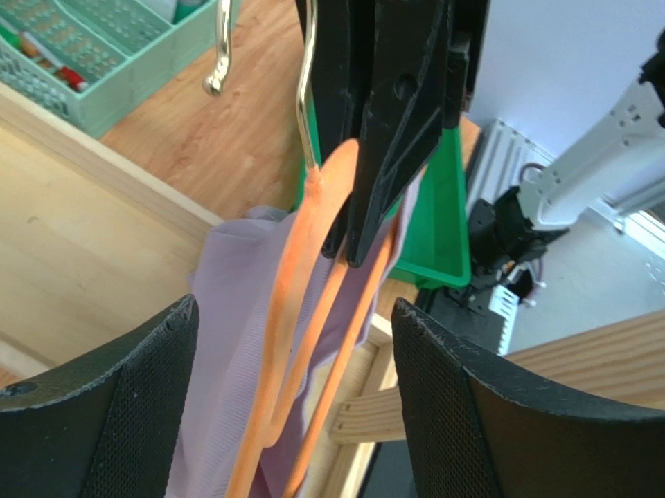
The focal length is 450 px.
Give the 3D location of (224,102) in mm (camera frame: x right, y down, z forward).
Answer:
(-157, -211, 636)

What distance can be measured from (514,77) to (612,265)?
1.219ft

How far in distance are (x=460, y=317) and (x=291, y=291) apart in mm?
529

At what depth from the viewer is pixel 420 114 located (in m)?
0.20

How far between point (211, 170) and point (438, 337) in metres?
0.52

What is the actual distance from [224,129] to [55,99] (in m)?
0.21

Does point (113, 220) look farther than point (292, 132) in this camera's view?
No

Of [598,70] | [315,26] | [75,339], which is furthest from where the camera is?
[598,70]

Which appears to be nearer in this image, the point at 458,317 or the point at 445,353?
the point at 445,353

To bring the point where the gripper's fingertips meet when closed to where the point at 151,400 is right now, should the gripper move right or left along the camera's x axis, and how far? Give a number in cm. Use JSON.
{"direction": "left", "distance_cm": 2.8}

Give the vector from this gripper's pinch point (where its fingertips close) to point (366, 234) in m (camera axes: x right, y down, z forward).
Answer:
(0.027, -0.027, 0.052)

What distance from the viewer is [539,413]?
64mm

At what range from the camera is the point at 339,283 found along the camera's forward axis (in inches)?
8.38

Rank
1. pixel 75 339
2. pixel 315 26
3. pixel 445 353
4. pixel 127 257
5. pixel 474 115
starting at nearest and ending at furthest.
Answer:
pixel 445 353, pixel 315 26, pixel 75 339, pixel 127 257, pixel 474 115

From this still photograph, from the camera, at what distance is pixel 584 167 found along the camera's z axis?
498 mm

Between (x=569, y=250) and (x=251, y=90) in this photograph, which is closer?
(x=251, y=90)

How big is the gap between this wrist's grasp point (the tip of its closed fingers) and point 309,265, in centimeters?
1.9

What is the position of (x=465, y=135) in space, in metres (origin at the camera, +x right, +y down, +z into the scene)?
(0.237, -0.204, 0.828)

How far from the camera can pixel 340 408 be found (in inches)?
20.02

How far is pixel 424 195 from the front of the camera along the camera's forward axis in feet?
2.34

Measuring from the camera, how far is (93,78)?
21.36 inches

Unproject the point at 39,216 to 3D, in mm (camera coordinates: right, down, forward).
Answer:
(-320, -35, 463)

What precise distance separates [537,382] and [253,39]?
0.74 meters

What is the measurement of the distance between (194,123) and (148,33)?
0.419ft

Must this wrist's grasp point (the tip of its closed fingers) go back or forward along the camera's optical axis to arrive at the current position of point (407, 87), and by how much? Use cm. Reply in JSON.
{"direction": "forward", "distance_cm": 2.2}

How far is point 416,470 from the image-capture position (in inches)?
4.73

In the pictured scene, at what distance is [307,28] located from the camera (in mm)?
168
